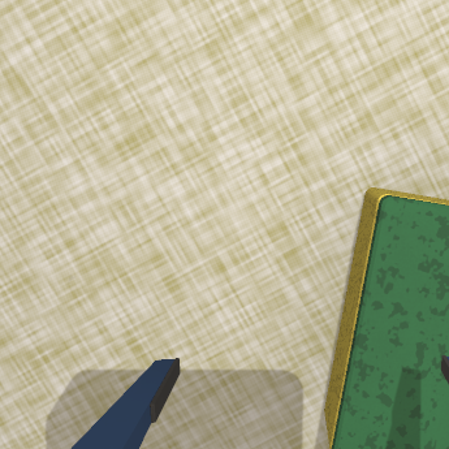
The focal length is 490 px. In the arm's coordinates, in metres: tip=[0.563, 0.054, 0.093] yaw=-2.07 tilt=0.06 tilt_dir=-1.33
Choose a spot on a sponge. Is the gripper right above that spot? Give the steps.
Sponge: at (432, 310)
Where the gripper would land: (302, 291)
Offset right in the image ≈ 0.040 m
Offset up in the image ≈ 0.004 m
Image right, in the arm's axes = (cos(yaw), sin(yaw)) = (cos(-2.07), sin(-2.07)) = (-0.479, -0.878)
Image up, in the arm's axes = (-sin(yaw), cos(yaw)) = (0.878, -0.479)
Move = offset right * image right + offset up * image up = 0.040 * (-0.479, -0.878) + 0.004 * (0.878, -0.479) = (-0.016, -0.037) m
New position = tip + move = (0.563, 0.054) + (-0.016, -0.037) = (0.547, 0.017) m
Distance to move = sqrt((-0.016)^2 + (-0.037)^2) = 0.040 m
Lined up (within 0.02 m)? 0.040 >= 0.02, so no
